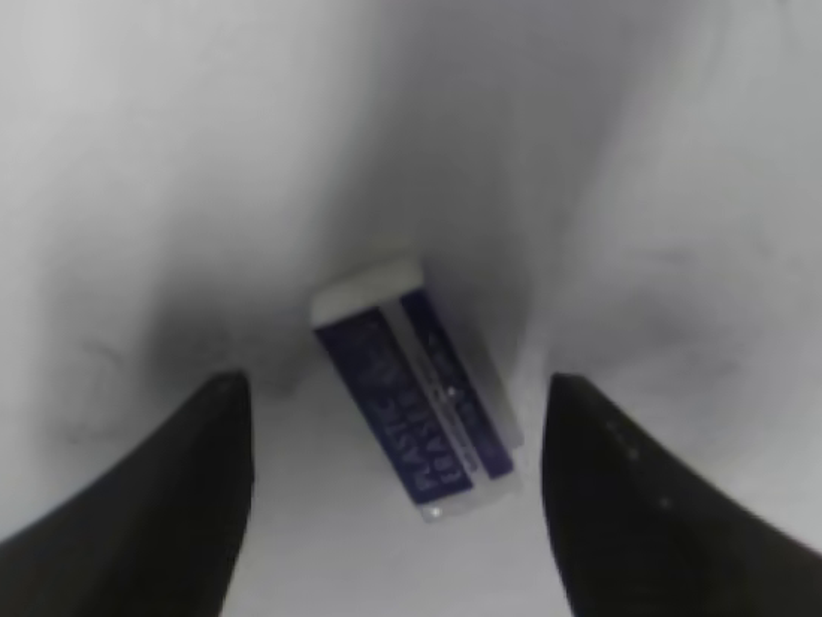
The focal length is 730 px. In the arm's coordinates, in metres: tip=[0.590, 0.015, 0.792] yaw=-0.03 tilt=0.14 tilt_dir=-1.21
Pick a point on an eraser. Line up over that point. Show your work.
Eraser: pixel (419, 384)
Going straight down, the gripper lands at: (393, 404)
Gap right in the image ~ 0.004 m
Gap up in the image ~ 0.004 m
Image right, in the arm's axes = (cos(yaw), sin(yaw)) = (cos(-0.03), sin(-0.03)) = (1.000, -0.030)
Image up, in the arm's axes = (-sin(yaw), cos(yaw)) = (0.030, 1.000)
Move = gap right * image right + gap up * image up = 0.004 * (1.000, -0.030) + 0.004 * (0.030, 1.000) = (0.004, 0.004) m
Goal = tip + move = (0.590, 0.015) + (0.004, 0.004) = (0.594, 0.019) m
Distance to move = sqrt(0.004**2 + 0.004**2) = 0.006 m
Lined up to begin with (within 0.02 m)? 0.006 < 0.02, so yes
